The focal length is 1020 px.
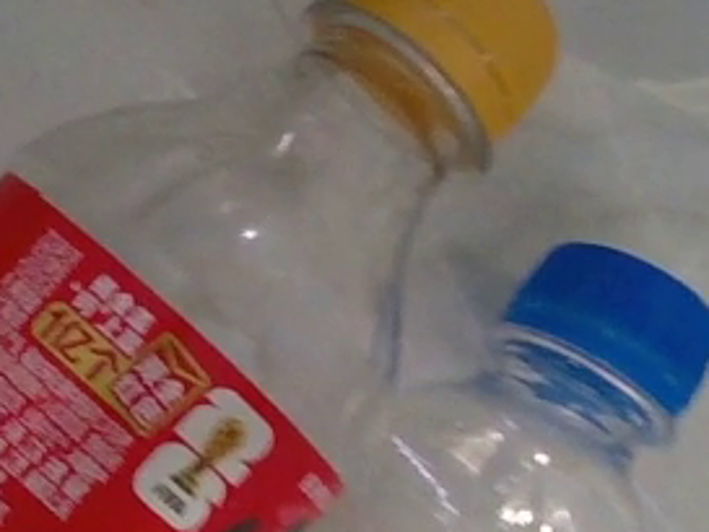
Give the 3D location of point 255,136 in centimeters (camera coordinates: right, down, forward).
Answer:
(-1.3, -1.6, 13.0)

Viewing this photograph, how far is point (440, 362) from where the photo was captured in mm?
183

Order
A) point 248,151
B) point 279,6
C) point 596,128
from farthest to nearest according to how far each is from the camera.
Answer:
point 596,128, point 279,6, point 248,151

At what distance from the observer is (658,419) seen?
15.7 centimetres

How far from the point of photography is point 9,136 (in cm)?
15.6

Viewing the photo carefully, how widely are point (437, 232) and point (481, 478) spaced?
1.94 inches

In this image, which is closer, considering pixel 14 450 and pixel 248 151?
pixel 14 450

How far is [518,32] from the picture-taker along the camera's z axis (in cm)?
13.7

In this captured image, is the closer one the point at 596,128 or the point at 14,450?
the point at 14,450

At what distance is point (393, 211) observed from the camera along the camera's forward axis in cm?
14.0

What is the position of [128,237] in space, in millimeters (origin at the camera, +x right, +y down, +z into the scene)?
(-24, -3, 110)

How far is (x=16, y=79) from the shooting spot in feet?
0.512

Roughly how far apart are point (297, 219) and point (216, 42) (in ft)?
0.171

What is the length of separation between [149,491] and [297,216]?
4.1cm

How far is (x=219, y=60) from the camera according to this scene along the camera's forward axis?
0.168m

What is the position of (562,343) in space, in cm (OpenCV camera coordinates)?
(2.9, 1.2, 15.4)

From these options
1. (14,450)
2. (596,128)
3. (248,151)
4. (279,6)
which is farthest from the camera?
(596,128)

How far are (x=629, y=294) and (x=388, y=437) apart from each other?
0.129 ft

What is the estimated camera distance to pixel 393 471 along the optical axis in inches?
5.83

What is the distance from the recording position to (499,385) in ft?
0.516
